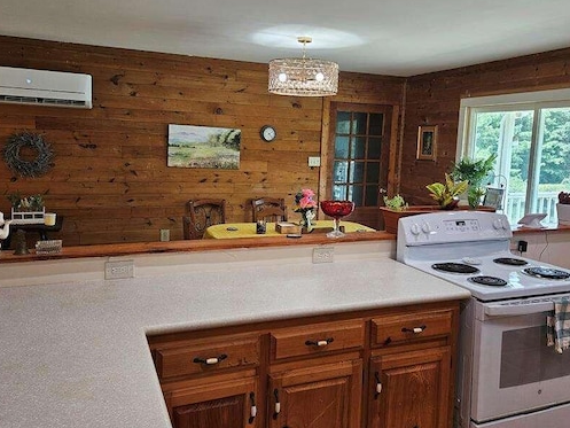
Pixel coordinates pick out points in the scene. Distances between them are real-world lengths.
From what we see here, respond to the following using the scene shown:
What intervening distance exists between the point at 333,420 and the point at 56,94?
12.4 feet

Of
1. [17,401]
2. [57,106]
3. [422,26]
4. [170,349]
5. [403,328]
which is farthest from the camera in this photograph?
[57,106]

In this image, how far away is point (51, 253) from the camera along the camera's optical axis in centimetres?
202

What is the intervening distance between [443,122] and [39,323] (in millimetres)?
4837

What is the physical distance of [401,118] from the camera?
20.0 ft

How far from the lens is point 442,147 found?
5437mm

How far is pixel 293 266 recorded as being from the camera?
2.45 metres

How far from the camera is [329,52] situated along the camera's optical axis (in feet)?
14.7

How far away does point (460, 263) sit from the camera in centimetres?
259

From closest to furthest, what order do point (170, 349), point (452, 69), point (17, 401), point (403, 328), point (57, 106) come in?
point (17, 401), point (170, 349), point (403, 328), point (57, 106), point (452, 69)

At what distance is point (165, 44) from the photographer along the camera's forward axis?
14.3 ft

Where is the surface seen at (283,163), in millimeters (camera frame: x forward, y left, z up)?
(5578, 15, 595)

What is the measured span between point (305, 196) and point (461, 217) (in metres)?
0.93

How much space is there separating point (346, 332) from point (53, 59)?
158 inches

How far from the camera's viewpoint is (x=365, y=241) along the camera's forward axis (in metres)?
2.63

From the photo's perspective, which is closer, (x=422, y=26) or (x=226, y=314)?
(x=226, y=314)

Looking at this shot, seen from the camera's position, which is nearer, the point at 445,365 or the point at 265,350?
the point at 265,350

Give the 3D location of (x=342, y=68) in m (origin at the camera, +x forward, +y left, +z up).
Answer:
(5.45, -0.66, 1.68)

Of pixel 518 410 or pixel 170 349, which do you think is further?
pixel 518 410

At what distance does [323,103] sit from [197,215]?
200cm

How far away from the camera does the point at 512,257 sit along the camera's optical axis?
2724mm

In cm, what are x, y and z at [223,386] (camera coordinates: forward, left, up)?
(175, 23, -63)

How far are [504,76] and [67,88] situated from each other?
13.5 feet
